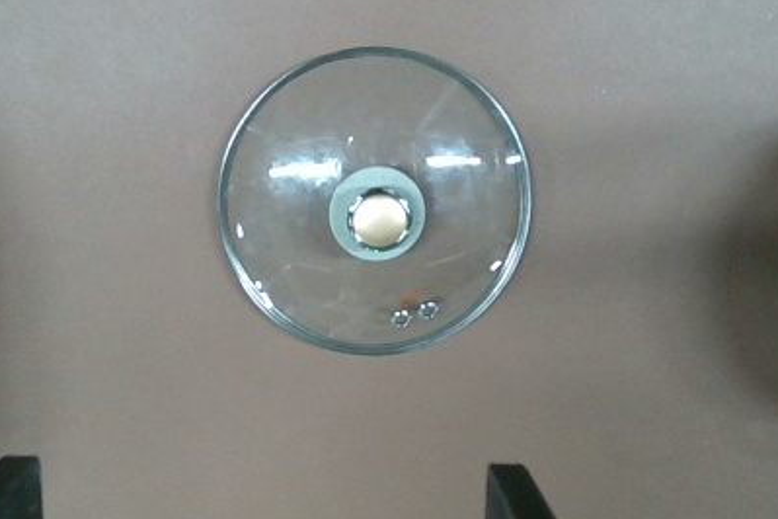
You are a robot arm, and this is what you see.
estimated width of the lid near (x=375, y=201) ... 9 inches
